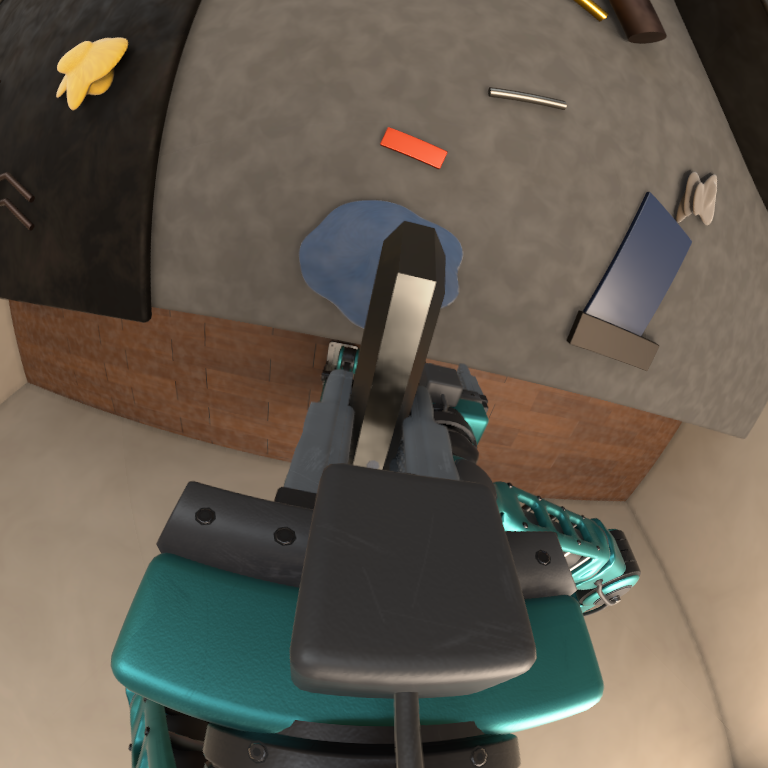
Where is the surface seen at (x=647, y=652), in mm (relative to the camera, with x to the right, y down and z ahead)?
(1268, 1292, 872)

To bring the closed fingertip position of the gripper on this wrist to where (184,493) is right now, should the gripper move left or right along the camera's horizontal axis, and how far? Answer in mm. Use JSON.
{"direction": "left", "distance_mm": 40}

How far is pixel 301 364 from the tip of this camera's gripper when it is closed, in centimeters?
125.3

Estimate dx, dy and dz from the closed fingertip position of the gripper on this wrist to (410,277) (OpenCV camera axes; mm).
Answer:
(12, -41, -59)

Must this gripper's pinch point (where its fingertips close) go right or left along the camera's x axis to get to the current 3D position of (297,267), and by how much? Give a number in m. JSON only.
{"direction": "left", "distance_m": 0.126}

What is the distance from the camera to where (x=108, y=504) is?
107.0 cm

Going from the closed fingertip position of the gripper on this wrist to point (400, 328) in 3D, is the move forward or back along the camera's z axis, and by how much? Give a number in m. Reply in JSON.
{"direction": "back", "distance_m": 0.051}

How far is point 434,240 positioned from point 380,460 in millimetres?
87

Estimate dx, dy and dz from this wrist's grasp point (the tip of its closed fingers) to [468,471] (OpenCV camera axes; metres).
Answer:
(0.057, 0.046, 0.043)

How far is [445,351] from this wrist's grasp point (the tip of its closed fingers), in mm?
403

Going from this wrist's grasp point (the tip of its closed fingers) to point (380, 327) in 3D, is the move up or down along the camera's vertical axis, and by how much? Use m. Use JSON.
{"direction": "up", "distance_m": 0.027}

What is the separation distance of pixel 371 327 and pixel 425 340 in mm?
19

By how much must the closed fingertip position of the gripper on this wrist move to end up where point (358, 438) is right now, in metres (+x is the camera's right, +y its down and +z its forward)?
(-0.005, 0.012, -0.031)

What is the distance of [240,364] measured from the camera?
1.363 m

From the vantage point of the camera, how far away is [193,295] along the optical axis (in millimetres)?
492

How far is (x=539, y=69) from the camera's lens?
0.303 metres

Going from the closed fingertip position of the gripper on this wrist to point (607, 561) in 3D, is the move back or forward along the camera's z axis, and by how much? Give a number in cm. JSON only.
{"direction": "forward", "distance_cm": 8.7}

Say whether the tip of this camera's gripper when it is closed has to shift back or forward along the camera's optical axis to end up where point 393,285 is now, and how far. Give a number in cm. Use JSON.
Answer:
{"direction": "back", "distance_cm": 5.7}

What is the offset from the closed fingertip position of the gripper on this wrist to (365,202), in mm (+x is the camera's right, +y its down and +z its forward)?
(-21, -260, 260)

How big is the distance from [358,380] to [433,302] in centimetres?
4.0
